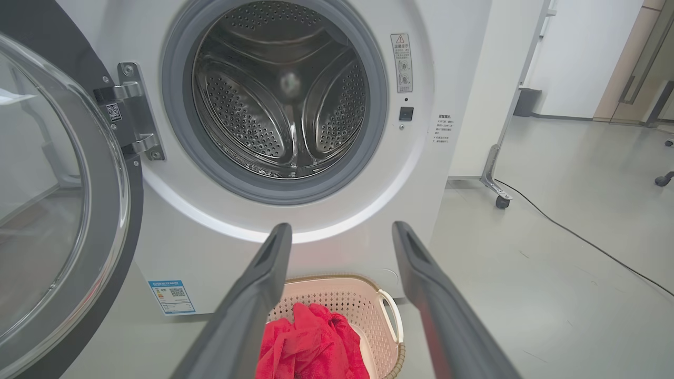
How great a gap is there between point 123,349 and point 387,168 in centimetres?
58.5

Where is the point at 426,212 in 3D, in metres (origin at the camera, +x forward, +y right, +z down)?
(0.500, 0.176, 0.018)

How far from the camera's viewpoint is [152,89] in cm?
34.8

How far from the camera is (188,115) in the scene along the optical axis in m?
0.381

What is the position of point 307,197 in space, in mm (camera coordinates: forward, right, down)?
(477, -53, -11)

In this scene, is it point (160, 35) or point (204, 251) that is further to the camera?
point (204, 251)

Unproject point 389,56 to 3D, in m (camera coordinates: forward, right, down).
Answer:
(0.363, 0.077, -0.211)

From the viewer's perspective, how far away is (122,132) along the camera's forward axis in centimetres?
31.9

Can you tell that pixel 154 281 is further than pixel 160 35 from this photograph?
Yes

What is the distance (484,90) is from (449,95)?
81.8 cm

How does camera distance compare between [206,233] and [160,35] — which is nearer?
[160,35]

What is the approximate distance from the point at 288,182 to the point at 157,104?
22.3 cm

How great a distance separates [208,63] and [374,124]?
0.278 m

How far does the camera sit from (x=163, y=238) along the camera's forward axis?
1.504 feet

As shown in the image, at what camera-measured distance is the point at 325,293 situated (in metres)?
0.539

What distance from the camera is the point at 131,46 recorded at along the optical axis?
31.6 centimetres

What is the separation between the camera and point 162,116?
370mm

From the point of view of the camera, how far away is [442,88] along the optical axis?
1.237ft

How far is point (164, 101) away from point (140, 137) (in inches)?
2.58

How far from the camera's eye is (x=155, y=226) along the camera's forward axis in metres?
0.448

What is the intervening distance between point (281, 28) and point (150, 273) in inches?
19.68
